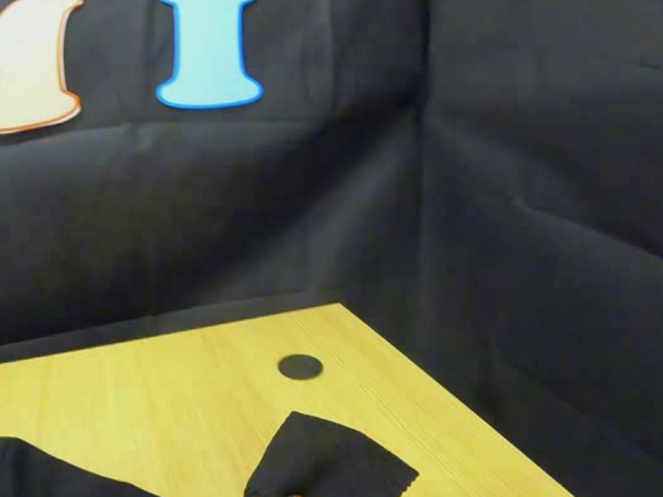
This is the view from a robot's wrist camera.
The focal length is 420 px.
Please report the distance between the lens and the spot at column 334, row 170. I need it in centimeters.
76.1 cm.
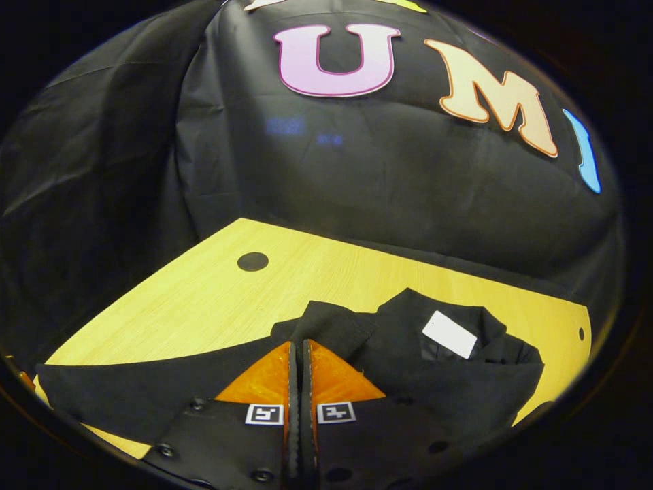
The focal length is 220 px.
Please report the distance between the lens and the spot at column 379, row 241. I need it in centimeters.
53.2 cm.
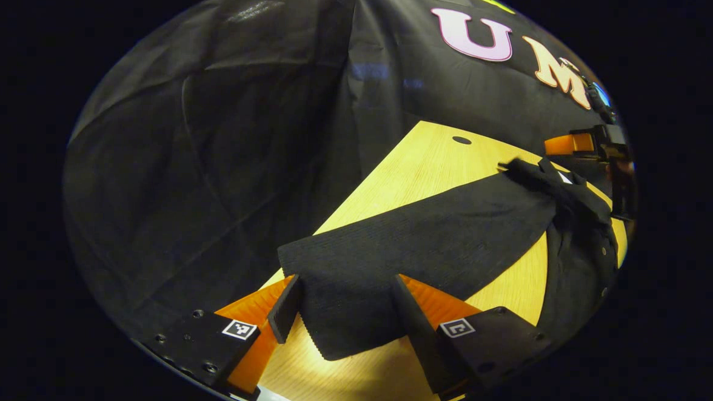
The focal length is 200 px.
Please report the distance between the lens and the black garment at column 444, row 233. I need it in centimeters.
17.8 cm.
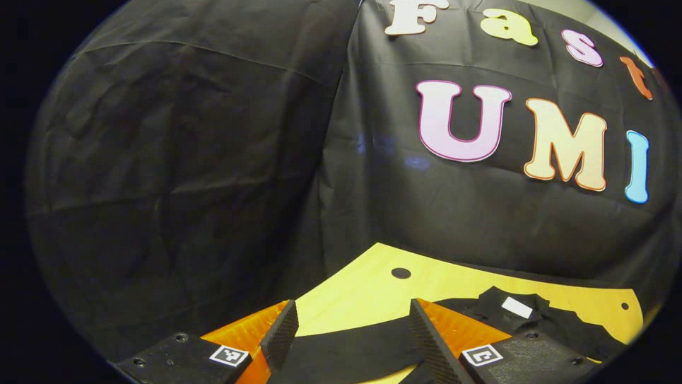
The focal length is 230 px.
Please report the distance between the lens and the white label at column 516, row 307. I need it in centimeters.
32.6 cm.
